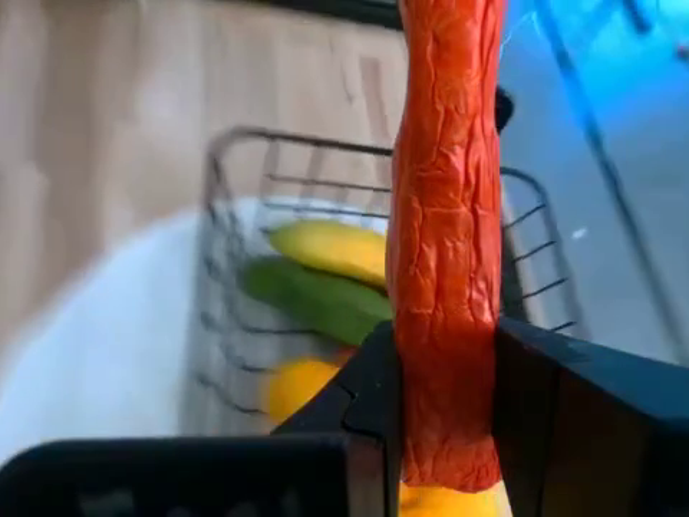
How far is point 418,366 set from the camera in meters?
0.084

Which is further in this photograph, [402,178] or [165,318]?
[165,318]

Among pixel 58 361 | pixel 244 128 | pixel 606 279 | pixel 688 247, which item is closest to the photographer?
pixel 58 361

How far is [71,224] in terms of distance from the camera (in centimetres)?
36.2

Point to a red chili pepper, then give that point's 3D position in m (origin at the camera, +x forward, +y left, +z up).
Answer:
[450, 229], at (0.082, -0.019, 0.005)

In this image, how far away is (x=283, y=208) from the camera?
1.337ft

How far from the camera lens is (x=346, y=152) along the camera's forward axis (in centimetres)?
45.3

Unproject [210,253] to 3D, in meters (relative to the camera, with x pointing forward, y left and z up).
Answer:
(0.375, 0.103, 0.004)

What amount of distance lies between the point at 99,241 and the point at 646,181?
2.061 metres

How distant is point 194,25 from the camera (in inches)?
18.83

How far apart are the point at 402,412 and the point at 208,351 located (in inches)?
11.60

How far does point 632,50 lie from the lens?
2.214m

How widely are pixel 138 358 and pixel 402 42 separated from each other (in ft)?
1.445

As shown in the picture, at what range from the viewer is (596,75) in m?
2.054

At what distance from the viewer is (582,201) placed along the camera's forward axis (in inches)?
65.80

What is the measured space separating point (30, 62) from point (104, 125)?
0.084 meters

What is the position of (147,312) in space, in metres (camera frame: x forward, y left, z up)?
(0.345, 0.138, -0.038)

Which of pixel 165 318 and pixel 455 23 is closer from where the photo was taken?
pixel 455 23
